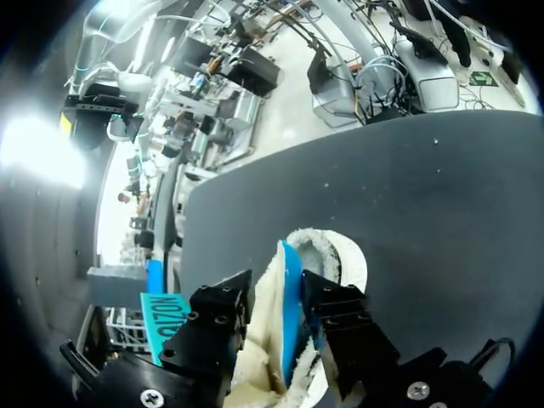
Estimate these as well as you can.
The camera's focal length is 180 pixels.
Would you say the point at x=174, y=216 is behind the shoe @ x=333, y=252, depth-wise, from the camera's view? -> yes
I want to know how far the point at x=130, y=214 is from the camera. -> 356 cm
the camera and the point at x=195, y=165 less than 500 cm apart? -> yes
